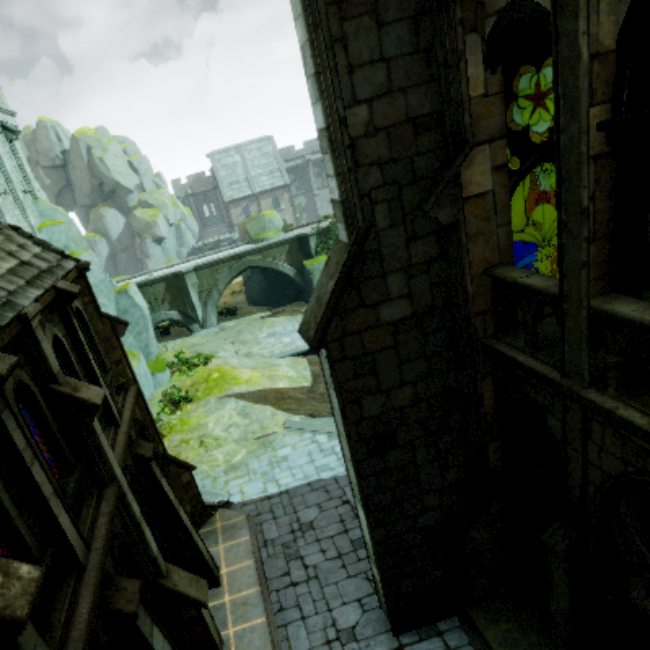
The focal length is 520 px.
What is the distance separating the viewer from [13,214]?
22065 mm

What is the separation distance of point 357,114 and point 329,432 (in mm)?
14716

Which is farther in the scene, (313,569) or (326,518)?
(326,518)

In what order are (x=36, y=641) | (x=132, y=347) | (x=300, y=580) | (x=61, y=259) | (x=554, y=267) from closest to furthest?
(x=36, y=641) → (x=61, y=259) → (x=300, y=580) → (x=132, y=347) → (x=554, y=267)

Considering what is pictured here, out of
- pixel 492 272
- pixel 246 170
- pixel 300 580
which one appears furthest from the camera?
pixel 246 170

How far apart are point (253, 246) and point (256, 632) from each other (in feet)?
97.5

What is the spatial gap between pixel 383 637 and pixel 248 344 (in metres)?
24.3

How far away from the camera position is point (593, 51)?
20.4 ft

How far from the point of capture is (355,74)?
26.9ft

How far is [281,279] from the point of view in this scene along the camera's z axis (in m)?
40.5

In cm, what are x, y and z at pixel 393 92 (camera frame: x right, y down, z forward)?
(94, -334, 842)

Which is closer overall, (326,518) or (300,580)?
(300,580)

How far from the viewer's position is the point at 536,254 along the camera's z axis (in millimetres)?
39902

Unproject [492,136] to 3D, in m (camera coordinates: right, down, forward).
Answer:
(2.51, -2.81, 8.82)

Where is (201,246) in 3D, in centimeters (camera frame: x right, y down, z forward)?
(-1577, -941, 6617)

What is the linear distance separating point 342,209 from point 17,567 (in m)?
6.79

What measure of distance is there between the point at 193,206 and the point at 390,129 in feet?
220

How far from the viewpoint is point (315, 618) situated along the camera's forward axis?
1235 centimetres

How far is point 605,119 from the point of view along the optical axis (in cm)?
642

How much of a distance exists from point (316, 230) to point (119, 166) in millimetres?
37342

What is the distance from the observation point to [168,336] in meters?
39.9

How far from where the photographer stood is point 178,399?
988 inches

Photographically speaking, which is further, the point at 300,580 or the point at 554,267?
the point at 554,267
